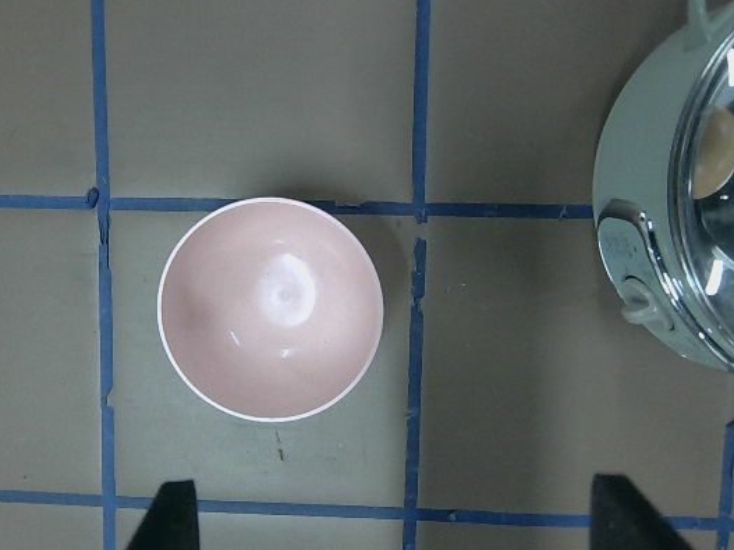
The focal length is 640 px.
<question>Please tell me the depth of the spot at x=662, y=155 as seen from the camera. I need it in centimetres.</question>
<answer>I'd say 36.1 centimeters.</answer>
<question>need distance the spot at x=400, y=379 to the spot at x=113, y=302
I need it in centimetres.</question>
<answer>Somewhere around 22.9 centimeters.</answer>
<question>Distance of the spot at x=236, y=98 from the lens in centimetres?</question>
<answer>Roughly 47.0 centimeters.</answer>
<question>The spot at x=400, y=379 is less than 100 centimeters from camera, true?</question>
<answer>yep</answer>
